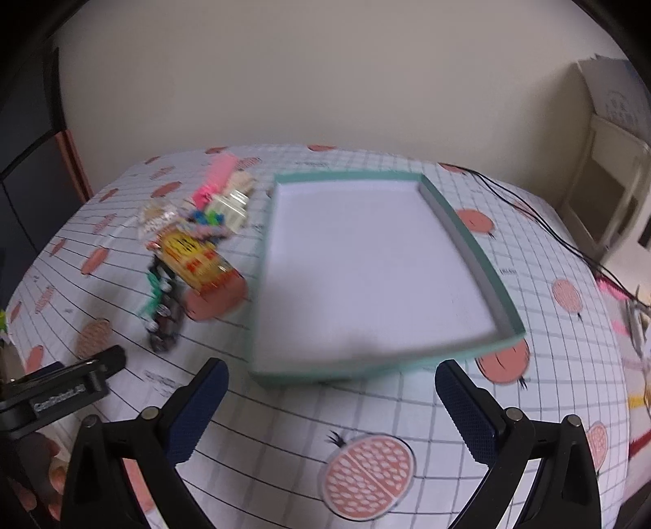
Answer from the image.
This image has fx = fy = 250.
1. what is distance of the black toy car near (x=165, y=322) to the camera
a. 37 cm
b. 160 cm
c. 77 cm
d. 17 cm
d
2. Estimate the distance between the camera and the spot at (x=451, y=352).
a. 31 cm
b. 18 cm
b
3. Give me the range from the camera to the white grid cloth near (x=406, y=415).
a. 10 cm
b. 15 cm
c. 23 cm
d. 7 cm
b
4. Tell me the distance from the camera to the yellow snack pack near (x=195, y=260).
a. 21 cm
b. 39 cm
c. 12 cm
a
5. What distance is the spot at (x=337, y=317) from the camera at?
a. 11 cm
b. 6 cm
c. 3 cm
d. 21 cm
d
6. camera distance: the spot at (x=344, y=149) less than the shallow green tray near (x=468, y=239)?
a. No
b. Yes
a
